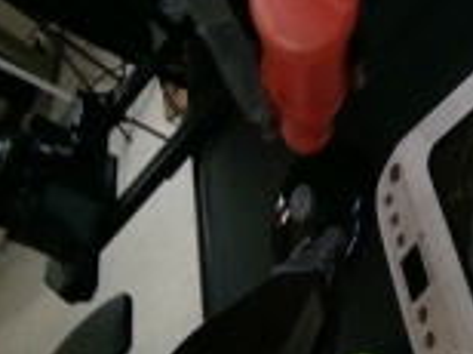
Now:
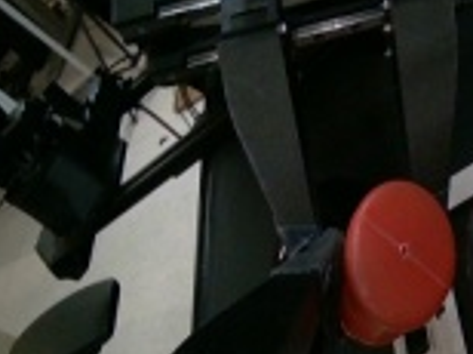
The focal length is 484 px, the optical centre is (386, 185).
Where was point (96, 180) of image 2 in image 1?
[92, 199]
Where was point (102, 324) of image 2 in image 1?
[119, 339]
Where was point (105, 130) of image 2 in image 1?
[95, 149]
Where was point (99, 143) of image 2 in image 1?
[90, 163]
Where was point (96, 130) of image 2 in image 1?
[87, 152]
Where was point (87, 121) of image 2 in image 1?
[75, 144]
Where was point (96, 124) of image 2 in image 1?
[86, 146]
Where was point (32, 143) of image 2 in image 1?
[23, 177]
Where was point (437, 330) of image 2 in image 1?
[435, 264]
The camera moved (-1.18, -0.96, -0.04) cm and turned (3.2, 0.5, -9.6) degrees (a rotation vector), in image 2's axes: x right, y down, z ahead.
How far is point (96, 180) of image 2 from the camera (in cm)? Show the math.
In image 1: (92, 199)
Lens distortion: small
With the camera's turn undone = (92, 199) rotated by (-3.2, -0.5, 9.6) degrees = (86, 176)
Shift in x = 86 - 96 = -10 px
Pixels from centre = 86 - 386 = -300 px
Depth = (focal length · move right - pixels from centre · move ahead) / shift = (484 · (-1.18) - (-300) · (-0.04)) / (-10) = (-571.12 - 12) / (-10) = -583.12 / (-10) = 58.3 cm
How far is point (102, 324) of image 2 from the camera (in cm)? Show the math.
In image 1: (119, 339)
Lens distortion: small, but non-square pixels can throw off triangulation
Depth ≈ 62.6 cm
